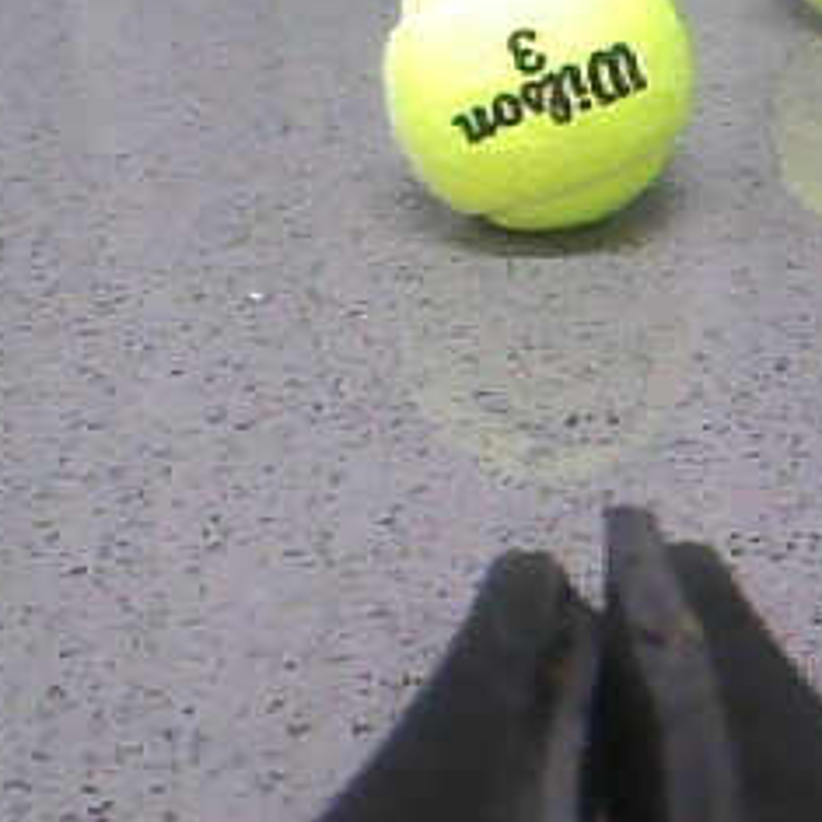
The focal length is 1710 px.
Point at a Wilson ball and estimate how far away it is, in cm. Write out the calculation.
Position in the image: (540, 75)
Edge pixels: (393, 24), (682, 129)
Apparent size = sqrt((682 - 393)^2 + (129 - 24)^2) = 307 px
True size: about 6.8 cm
Distance = focal length * true size / apparent size = 1710 * 6.8 / 307 = 37.9 cm
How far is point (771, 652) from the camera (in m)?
0.103
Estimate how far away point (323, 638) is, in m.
0.257
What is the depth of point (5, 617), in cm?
26.5
